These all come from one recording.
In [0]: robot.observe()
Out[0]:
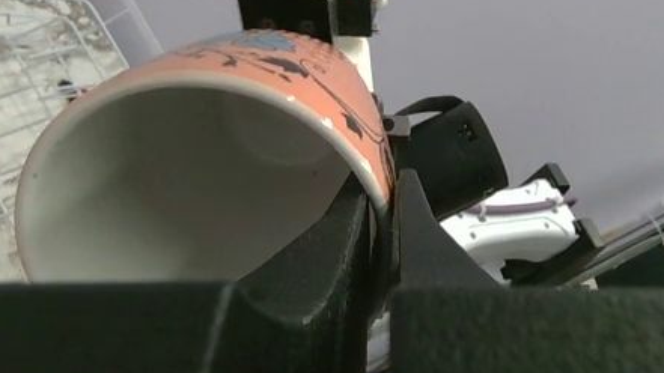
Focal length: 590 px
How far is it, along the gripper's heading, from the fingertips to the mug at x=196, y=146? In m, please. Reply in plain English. The mug at x=196, y=146: 0.028 m.
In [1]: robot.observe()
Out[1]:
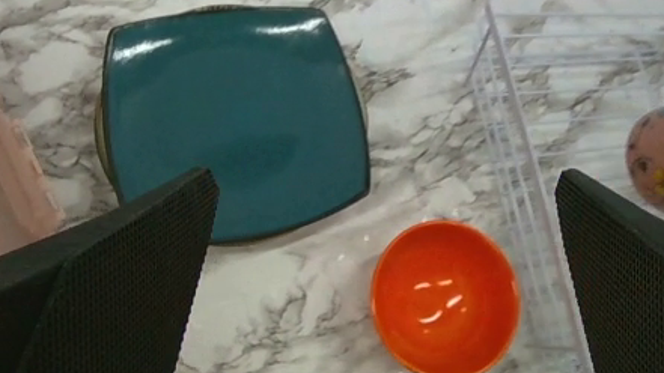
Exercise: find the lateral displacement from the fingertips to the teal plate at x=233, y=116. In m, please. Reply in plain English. Just about 0.128 m left.
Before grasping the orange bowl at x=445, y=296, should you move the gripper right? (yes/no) yes
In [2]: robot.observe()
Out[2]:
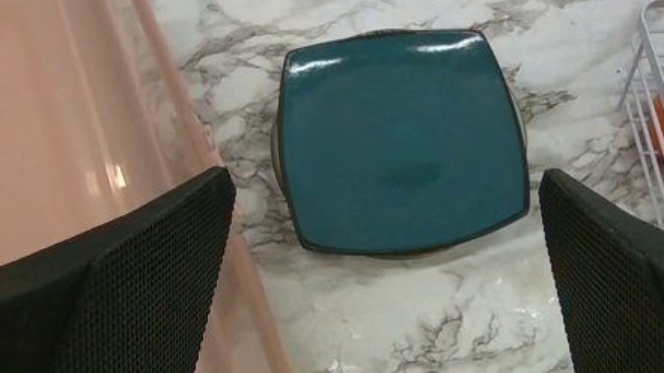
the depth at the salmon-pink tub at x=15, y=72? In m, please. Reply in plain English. The salmon-pink tub at x=15, y=72 sits about 0.274 m away.
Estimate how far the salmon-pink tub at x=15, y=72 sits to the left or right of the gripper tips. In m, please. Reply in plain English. That's 0.179 m left.
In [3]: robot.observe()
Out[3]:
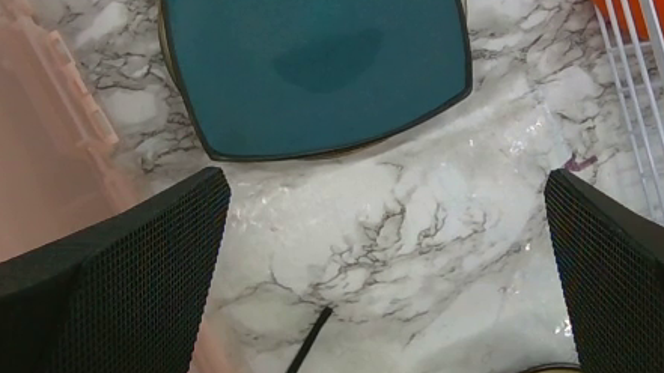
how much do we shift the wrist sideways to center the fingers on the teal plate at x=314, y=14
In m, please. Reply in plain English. Roughly 0.056 m left.
